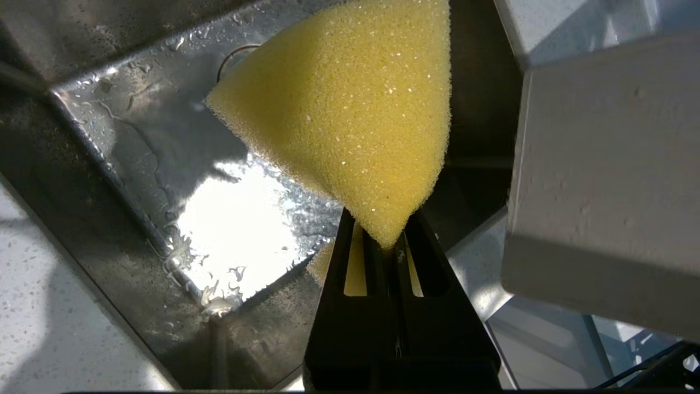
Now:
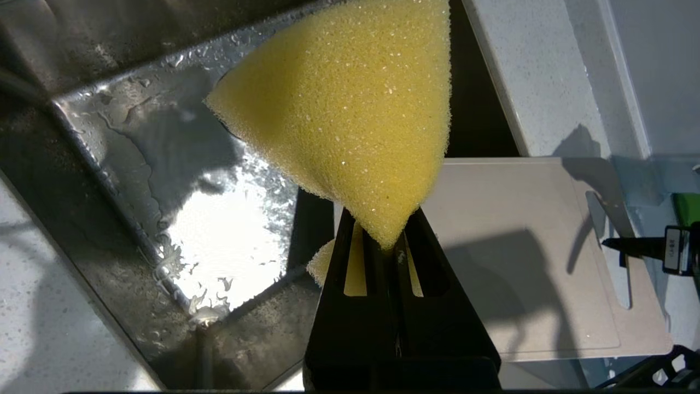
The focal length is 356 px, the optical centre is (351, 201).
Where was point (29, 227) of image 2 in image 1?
[27, 225]
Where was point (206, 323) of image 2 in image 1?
[220, 313]
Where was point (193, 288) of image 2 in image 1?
[204, 279]
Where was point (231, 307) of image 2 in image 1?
[243, 298]
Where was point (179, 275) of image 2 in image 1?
[189, 266]
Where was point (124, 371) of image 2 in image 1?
[135, 370]
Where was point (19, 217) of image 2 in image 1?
[16, 215]
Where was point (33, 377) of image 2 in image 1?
[43, 379]
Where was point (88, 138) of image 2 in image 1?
[90, 128]
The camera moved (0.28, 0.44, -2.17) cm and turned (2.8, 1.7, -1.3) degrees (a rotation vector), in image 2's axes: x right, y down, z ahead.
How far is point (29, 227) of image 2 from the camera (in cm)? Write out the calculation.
In image 1: (27, 225)
Lens distortion: small
With the camera's turn undone = (27, 225) rotated by (-2.8, -1.7, 1.3) degrees = (5, 236)
Disparity in x = 5 − 29 = -24 px
Pixels from centre = 5 − 351 = -346 px
Depth = (focal length × move right − pixels from centre × move ahead) / disparity = (356 × 0.28 − (-346) × (-2.17)) / (-24) = (99.68 − 750.82) / (-24) = -651.14 / (-24) = 27.1 cm
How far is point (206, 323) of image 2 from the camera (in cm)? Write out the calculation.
In image 1: (220, 313)
Lens distortion: small
With the camera's turn undone = (220, 313) rotated by (-2.8, -1.7, 1.3) degrees = (203, 331)
Disparity in y = 331 − 323 = 8 px, too small to triangulate
Depth by eye ≈ 52.1 cm
